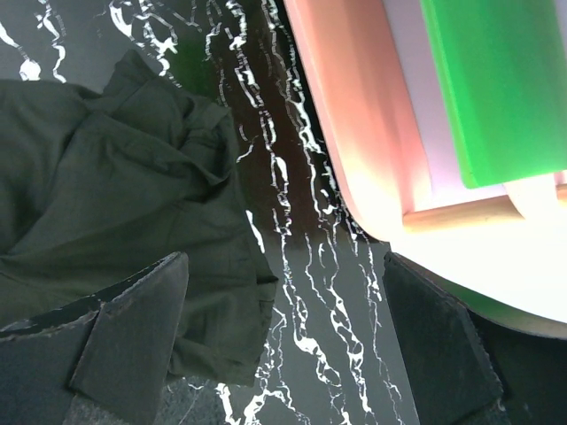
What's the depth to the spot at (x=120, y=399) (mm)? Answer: approx. 90 mm
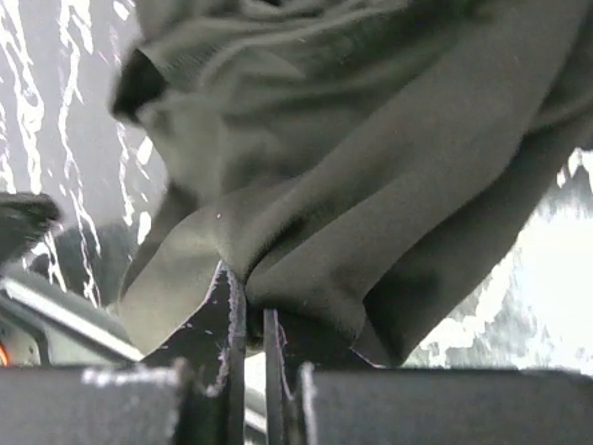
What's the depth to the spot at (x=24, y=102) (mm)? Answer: approx. 326 mm
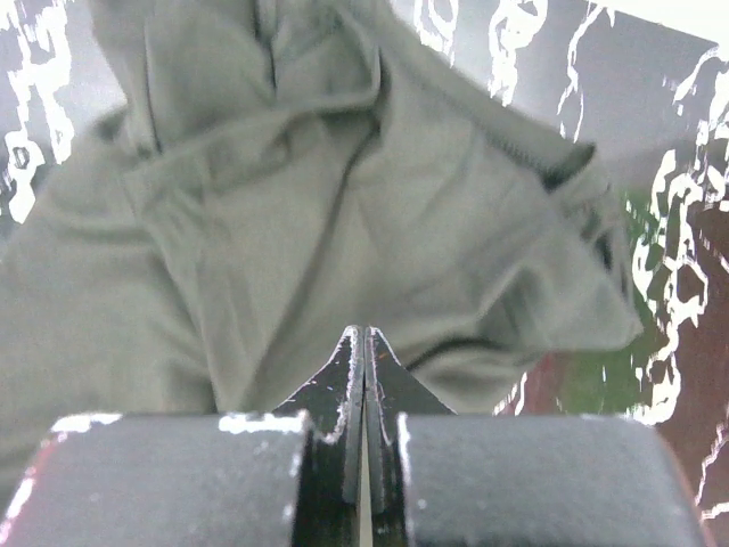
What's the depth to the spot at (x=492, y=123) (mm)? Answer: approx. 222 mm
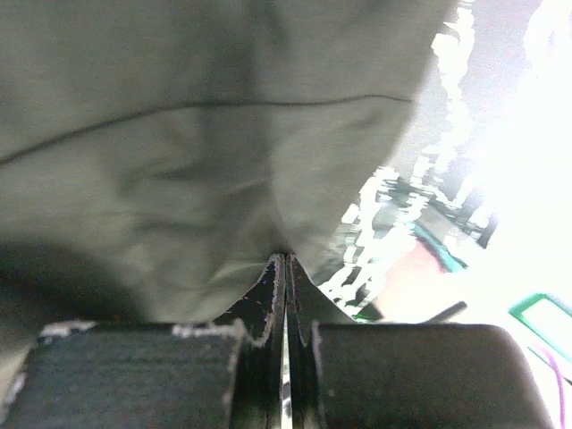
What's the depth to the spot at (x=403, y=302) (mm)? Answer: approx. 269 mm
